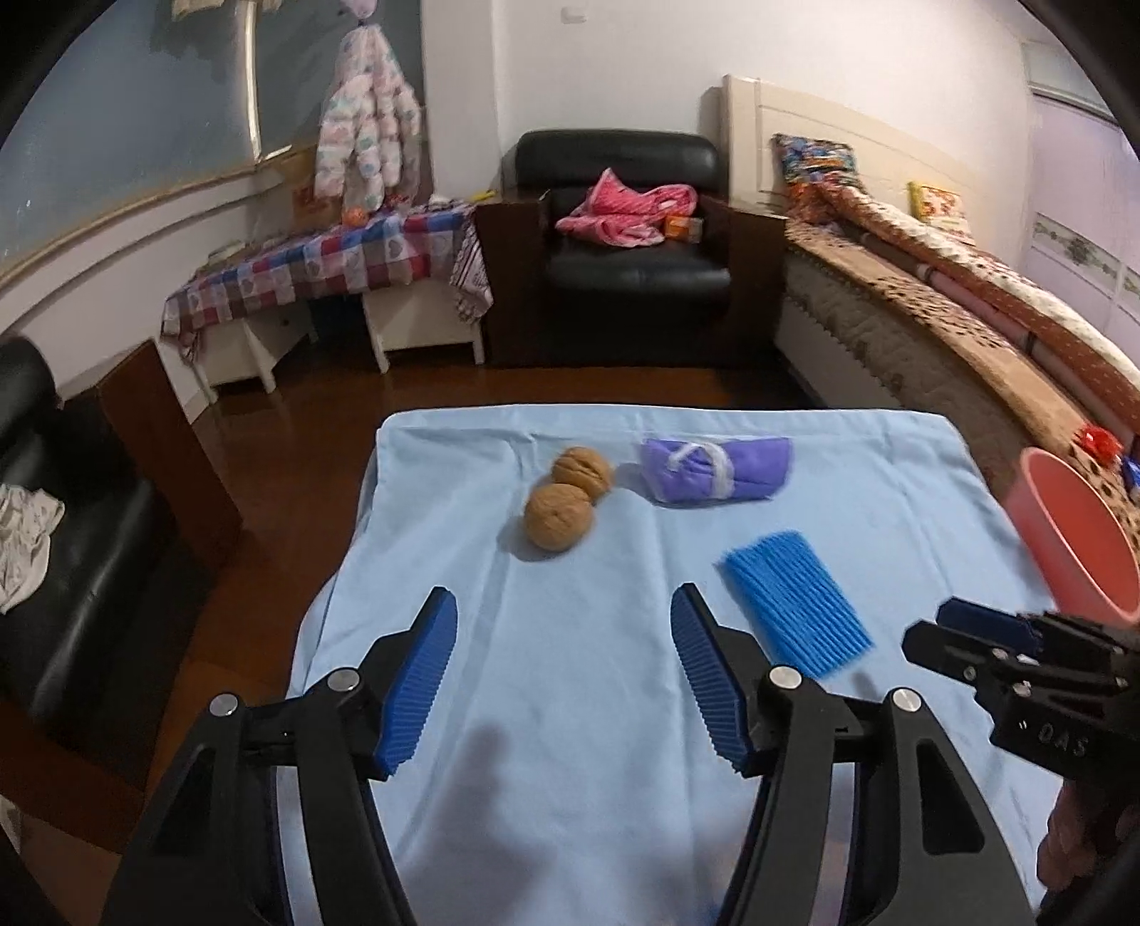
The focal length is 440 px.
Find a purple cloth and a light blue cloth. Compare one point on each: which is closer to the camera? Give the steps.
Purple cloth: at (682, 471), depth: about 26.1 cm
Light blue cloth: at (568, 789), depth: about 15.1 cm
Comparison: 15.1 < 26.1
Closer: light blue cloth
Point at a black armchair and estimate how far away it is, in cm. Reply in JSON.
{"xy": [675, 303], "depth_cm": 120.1}
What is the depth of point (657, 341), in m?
1.299
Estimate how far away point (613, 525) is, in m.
0.259
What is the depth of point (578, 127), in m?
1.369
